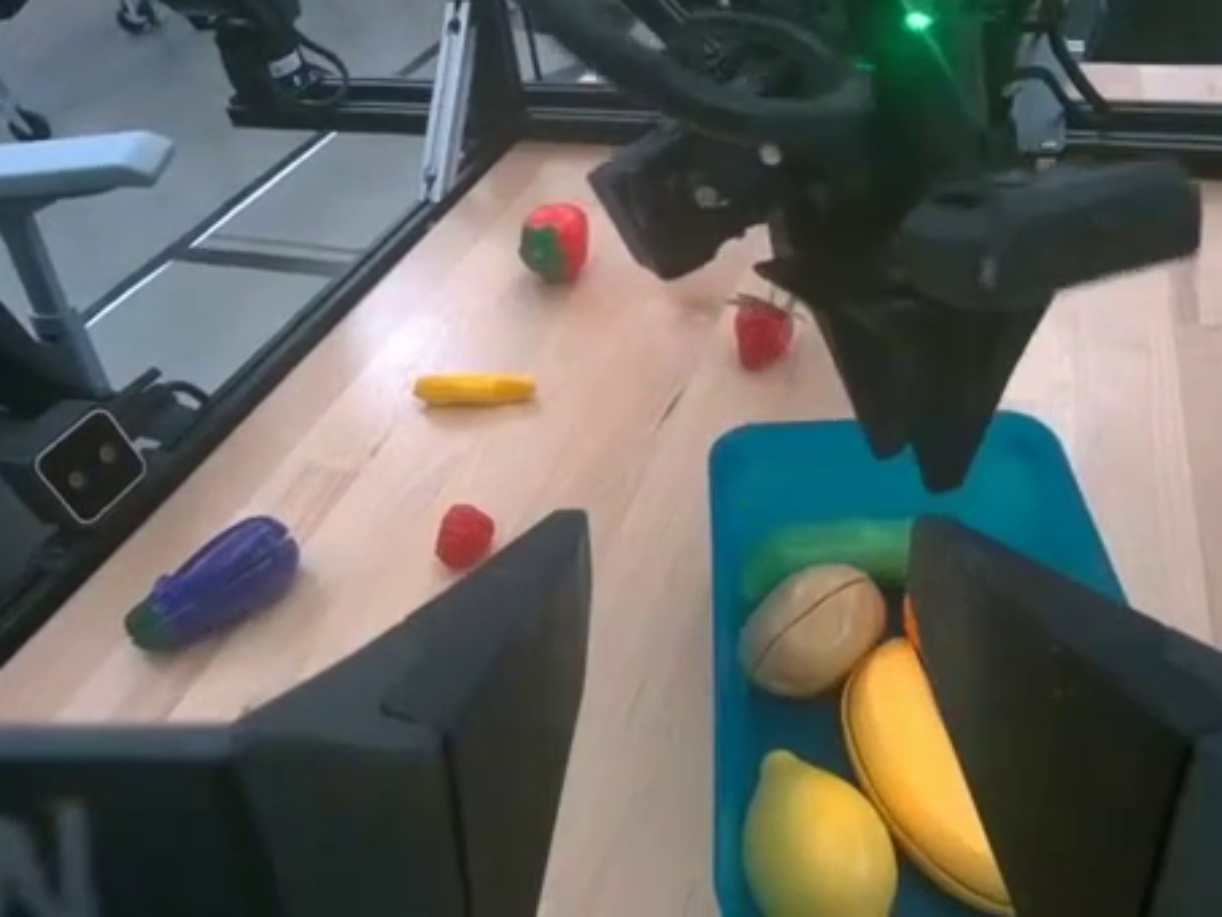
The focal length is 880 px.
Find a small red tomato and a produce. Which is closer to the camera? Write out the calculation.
Small red tomato: pixel (557, 227), depth ≈ 54.4 cm
Produce: pixel (818, 853), depth ≈ 24.8 cm
Comparison: 24.8 < 54.4
Answer: produce
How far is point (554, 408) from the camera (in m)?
0.475
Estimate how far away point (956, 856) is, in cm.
26.0
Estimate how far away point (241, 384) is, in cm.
52.1
